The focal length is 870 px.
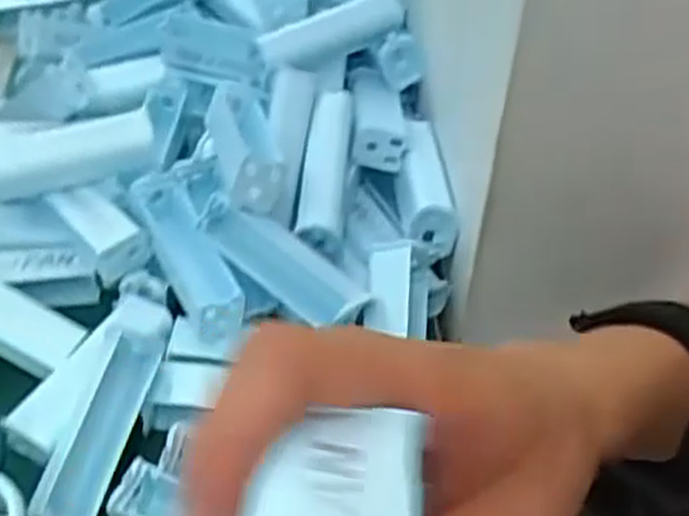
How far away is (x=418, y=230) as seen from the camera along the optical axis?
19.96 inches

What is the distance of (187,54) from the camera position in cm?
60.3

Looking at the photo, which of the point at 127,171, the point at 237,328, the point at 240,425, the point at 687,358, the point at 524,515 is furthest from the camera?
the point at 127,171

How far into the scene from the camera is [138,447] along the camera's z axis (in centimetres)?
44.5

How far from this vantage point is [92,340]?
0.460 meters

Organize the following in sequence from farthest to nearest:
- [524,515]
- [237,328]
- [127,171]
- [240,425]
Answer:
[127,171] → [237,328] → [524,515] → [240,425]

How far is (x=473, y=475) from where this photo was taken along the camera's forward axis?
19.0cm

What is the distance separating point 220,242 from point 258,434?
323 millimetres

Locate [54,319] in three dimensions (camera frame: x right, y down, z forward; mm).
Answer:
(-160, 34, 478)

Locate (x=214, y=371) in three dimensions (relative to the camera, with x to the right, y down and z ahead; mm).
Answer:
(-70, 61, 464)

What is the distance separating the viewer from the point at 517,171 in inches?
18.09

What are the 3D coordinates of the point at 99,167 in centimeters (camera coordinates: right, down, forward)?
(-14.6, -5.4, 51.5)

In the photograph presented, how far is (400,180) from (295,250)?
0.109 metres

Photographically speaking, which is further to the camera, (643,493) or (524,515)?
(643,493)

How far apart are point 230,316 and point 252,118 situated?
0.419 feet

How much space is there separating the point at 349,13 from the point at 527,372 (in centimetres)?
38.7

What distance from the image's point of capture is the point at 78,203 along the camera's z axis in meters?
0.513

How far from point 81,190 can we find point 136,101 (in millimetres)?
112

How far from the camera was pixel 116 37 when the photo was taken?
0.642 meters

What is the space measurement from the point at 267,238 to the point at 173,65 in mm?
202

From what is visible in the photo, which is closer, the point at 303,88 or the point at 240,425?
the point at 240,425

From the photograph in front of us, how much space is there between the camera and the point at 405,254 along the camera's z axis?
1.606 ft
